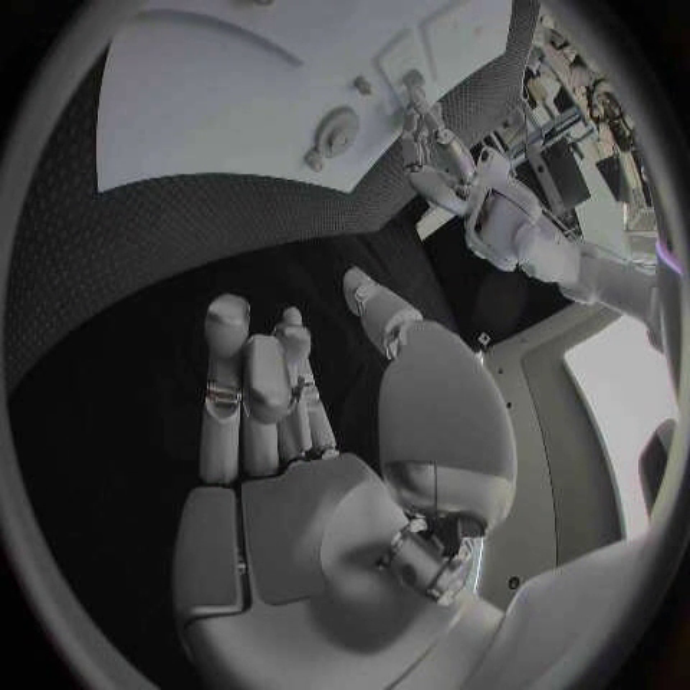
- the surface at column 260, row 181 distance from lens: 0.193 metres
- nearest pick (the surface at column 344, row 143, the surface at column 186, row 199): The surface at column 186, row 199
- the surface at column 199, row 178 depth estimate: 0.131 metres
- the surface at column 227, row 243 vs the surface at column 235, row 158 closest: The surface at column 235, row 158
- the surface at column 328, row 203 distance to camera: 0.343 metres
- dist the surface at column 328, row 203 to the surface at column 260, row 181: 0.178 metres
